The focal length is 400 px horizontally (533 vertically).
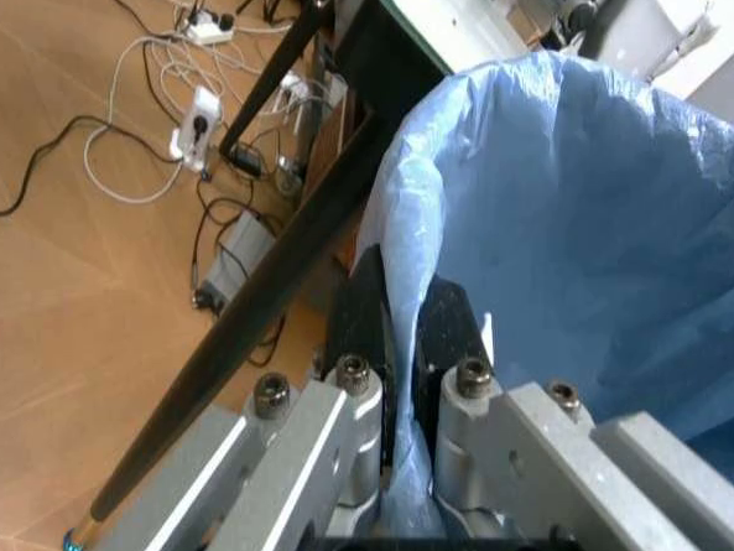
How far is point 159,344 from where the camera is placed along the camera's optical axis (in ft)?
2.895

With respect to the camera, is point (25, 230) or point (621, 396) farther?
point (25, 230)

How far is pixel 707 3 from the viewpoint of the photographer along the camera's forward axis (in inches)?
42.81

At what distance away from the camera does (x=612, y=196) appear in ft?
0.635

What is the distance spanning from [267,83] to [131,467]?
73.0 cm

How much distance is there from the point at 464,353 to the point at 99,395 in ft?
2.868

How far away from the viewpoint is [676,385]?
0.679ft

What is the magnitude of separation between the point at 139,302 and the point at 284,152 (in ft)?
2.481

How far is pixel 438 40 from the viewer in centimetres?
25.0

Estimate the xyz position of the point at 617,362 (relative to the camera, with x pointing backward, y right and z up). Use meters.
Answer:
(-0.222, 0.140, -0.036)

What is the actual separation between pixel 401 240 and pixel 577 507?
2.42 inches

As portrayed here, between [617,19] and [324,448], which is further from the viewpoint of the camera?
[617,19]

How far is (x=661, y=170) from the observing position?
0.185 m

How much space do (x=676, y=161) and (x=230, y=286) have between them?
97.8 centimetres

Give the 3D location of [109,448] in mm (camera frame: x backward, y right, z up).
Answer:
(-732, -485, -245)

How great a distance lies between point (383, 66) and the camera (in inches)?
9.74

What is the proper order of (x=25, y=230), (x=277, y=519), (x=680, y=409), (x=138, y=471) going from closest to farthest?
1. (x=277, y=519)
2. (x=680, y=409)
3. (x=138, y=471)
4. (x=25, y=230)

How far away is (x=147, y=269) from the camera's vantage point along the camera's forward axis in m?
0.943

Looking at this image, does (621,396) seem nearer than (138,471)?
Yes

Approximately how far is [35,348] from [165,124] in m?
0.638

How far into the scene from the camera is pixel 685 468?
6.4cm

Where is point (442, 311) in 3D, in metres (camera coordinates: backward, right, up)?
(-0.109, 0.021, -0.007)

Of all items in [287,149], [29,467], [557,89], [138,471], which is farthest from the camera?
[287,149]
